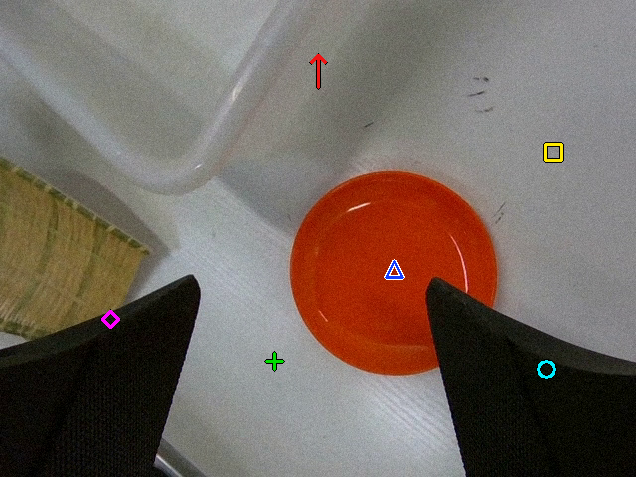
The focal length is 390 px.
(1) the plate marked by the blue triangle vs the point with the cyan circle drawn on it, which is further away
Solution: The plate marked by the blue triangle
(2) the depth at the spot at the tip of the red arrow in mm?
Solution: ~309 millimeters
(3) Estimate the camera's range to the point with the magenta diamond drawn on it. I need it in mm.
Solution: ~100 millimeters
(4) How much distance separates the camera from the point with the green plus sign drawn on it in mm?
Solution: ~331 millimeters
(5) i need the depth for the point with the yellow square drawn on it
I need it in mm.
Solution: ~269 millimeters
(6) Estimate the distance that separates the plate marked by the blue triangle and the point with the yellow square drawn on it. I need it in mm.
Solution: ~138 millimeters
